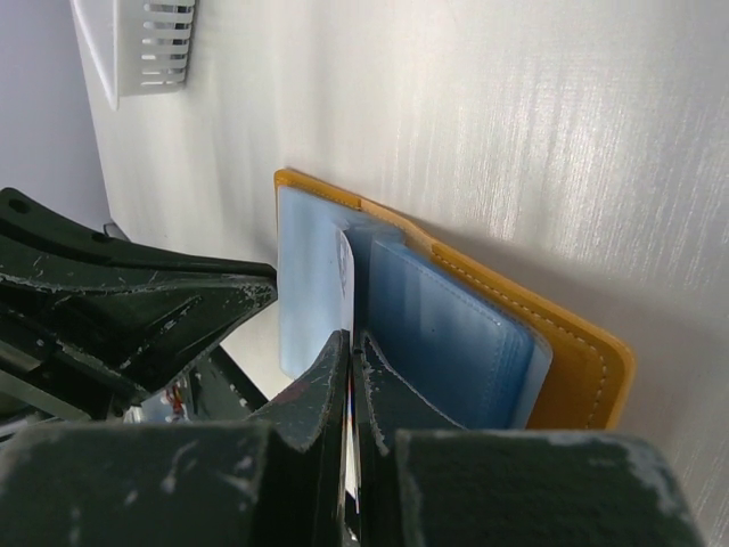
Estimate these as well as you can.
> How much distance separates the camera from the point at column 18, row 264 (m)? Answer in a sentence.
The estimated depth of the point at column 18, row 264 from the camera is 0.165 m.
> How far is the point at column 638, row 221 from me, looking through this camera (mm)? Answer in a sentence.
The camera is separated from the point at column 638, row 221 by 87 mm.
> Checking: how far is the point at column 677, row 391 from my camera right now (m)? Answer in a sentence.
The camera is separated from the point at column 677, row 391 by 0.088 m.
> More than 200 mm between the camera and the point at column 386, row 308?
No.
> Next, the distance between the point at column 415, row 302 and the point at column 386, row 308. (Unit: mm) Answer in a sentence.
The vector from the point at column 415, row 302 to the point at column 386, row 308 has a length of 13 mm.
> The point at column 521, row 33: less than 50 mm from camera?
No.
